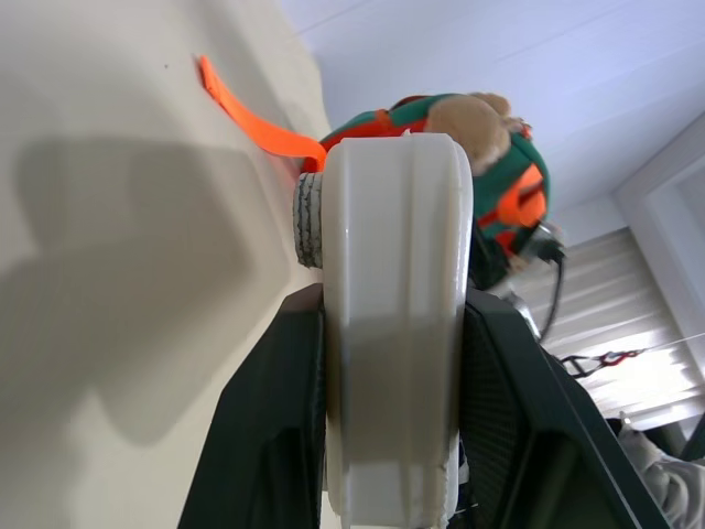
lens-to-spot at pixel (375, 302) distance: 7.4 centimeters
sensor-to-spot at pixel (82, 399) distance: 9.3 centimeters
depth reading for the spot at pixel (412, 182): 7.4 centimeters
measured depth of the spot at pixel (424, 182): 7.4 centimeters
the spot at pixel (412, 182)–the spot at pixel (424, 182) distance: 0.2 centimeters
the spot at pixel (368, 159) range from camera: 7.5 centimeters
